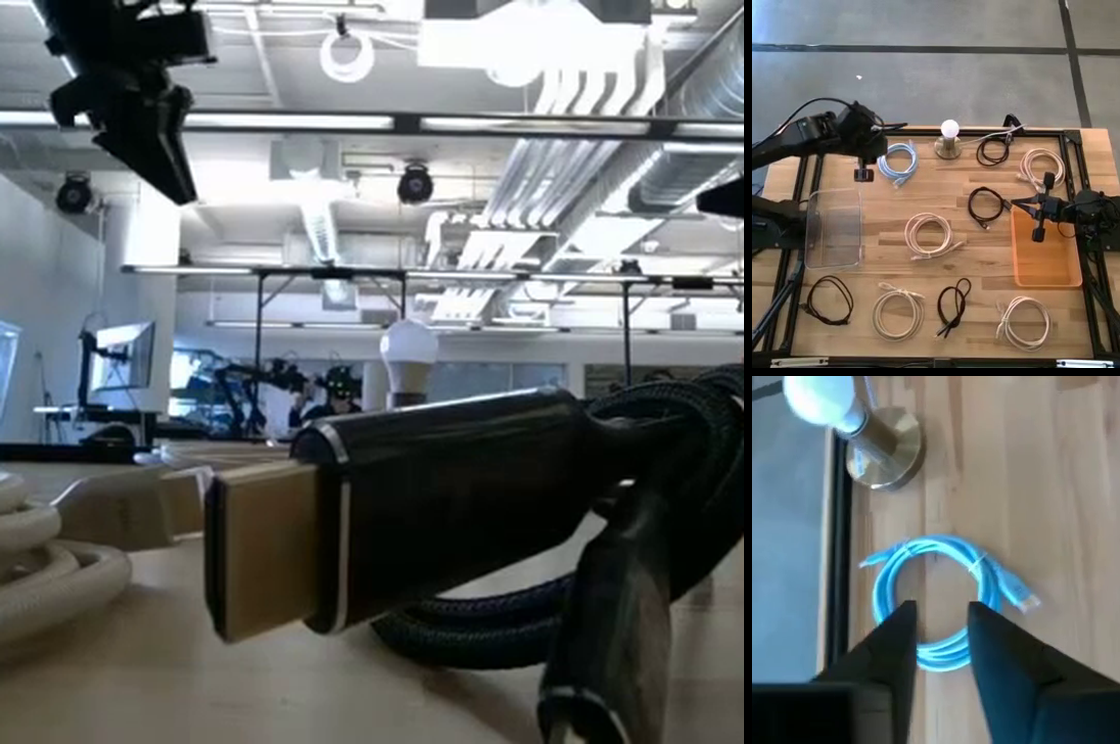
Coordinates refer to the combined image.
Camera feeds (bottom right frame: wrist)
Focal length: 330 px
the spot at pixel (917, 583) depth	36.1cm.
the spot at pixel (1060, 499) z distance from camera	31.8cm.
true distance the spot at pixel (798, 527) to the spot at pixel (971, 561)	145.3cm.
depth difference (the spot at pixel (798, 527) farther than the spot at pixel (997, 463))	123.4cm.
